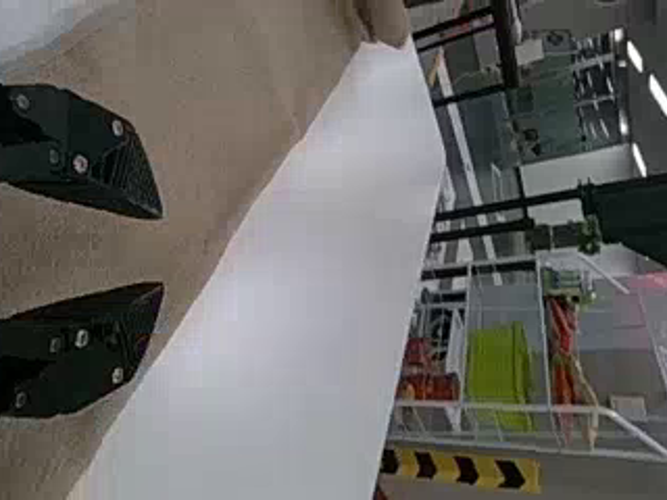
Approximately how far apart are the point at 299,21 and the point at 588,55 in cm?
877.1

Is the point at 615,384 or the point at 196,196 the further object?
the point at 615,384

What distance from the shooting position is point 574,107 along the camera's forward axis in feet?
25.75

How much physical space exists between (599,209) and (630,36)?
681.9 centimetres

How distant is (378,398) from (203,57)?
0.43 meters

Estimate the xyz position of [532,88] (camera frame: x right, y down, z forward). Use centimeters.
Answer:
(347.5, -283.1, 799.7)

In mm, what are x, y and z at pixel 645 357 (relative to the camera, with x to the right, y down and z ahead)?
(1490, 515, 2207)

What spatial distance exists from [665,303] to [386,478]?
60.02 inches

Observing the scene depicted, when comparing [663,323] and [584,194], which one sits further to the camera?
[584,194]

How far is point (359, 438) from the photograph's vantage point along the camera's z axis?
0.51 metres

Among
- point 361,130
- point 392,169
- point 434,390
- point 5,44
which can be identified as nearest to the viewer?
point 5,44

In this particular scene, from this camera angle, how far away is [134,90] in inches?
11.04

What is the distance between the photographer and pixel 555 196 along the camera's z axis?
219.9cm

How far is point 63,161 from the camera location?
137 millimetres

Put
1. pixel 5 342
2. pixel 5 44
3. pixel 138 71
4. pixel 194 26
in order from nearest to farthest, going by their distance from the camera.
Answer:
pixel 5 342 < pixel 5 44 < pixel 138 71 < pixel 194 26

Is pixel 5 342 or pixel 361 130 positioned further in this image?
pixel 361 130

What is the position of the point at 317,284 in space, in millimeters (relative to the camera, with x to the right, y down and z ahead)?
(-17, 36, 470)

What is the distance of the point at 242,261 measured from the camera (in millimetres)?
365

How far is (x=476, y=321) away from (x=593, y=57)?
727.6 centimetres

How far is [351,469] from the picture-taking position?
1.584 ft

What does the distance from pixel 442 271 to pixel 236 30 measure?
6.839 feet

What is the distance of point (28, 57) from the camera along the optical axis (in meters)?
0.22

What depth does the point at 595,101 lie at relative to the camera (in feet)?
25.32
